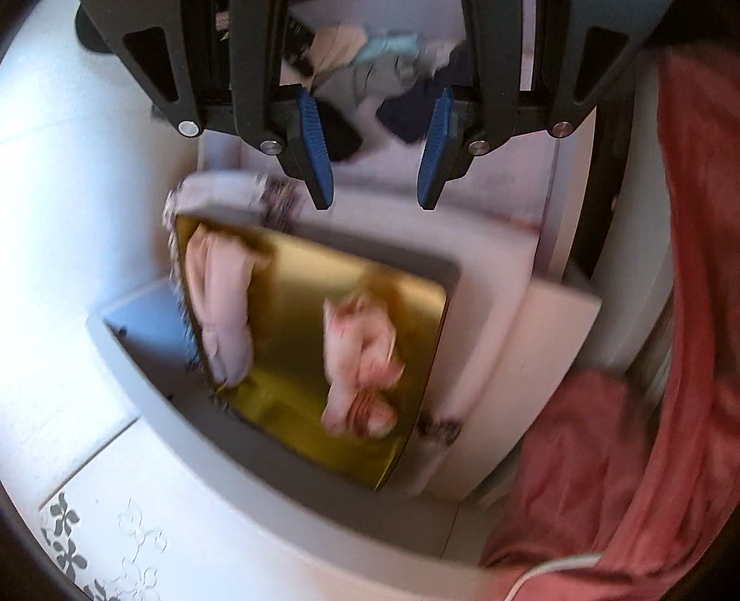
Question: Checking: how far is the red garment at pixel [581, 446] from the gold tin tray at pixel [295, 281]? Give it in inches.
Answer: about 12.0 inches

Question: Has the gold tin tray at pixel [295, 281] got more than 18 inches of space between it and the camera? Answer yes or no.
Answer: no

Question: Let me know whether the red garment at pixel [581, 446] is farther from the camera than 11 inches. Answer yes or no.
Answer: no

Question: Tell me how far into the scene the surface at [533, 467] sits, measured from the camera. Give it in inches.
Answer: about 7.5 inches

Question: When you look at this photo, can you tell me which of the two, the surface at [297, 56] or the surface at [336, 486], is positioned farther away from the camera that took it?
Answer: the surface at [336, 486]

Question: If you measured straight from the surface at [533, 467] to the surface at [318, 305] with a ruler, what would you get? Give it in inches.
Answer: about 10.3 inches

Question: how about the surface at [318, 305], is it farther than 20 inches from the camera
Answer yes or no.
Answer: no

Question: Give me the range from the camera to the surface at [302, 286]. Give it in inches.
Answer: about 10.9 inches

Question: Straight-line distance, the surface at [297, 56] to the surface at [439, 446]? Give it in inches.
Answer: about 16.6 inches

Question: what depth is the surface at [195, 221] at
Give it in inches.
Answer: about 10.2 inches

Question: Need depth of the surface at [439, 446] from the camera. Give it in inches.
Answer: about 9.8 inches

